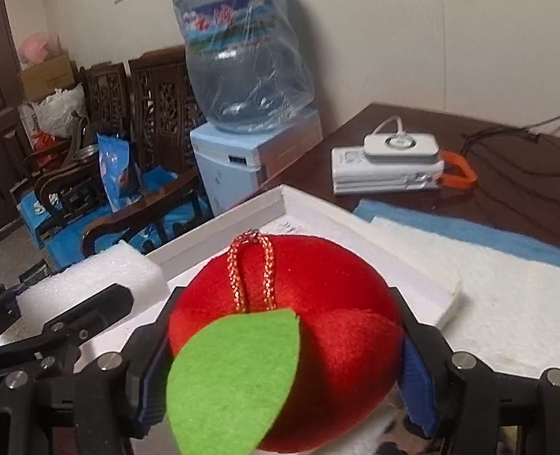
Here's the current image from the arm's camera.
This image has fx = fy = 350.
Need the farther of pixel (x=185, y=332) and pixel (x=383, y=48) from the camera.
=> Pixel (x=383, y=48)
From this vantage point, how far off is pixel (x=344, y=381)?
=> About 7.8 cm
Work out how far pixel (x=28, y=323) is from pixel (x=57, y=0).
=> About 251.1 cm
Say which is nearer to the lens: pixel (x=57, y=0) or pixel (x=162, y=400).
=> Pixel (x=162, y=400)
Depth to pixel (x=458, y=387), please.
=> About 6.9 cm
